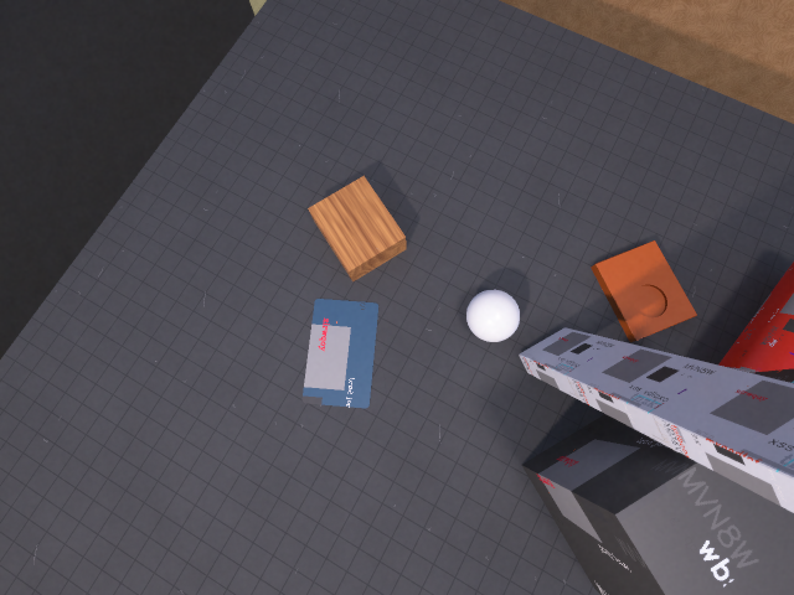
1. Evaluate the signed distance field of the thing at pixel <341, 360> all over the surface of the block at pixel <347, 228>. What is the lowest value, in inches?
0.7 in.
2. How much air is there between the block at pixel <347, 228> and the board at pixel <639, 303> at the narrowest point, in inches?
6.2 in.
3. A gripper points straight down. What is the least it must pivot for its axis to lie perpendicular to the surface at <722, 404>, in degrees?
71°.
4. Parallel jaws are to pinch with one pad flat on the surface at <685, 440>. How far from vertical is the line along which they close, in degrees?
90°.
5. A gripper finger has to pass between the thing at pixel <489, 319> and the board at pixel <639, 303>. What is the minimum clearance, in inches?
3.1 in.
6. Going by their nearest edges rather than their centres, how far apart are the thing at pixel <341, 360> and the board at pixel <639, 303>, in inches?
7.2 in.
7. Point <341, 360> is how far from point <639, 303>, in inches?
9.7 in.
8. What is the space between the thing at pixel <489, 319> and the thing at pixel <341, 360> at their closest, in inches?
2.9 in.
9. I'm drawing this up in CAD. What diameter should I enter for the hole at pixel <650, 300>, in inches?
1.1 in.
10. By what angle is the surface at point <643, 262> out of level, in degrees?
0°.
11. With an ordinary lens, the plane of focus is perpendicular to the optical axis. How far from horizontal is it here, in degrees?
13°.
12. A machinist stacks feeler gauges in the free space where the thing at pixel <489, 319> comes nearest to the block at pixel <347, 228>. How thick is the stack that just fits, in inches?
2.8 in.
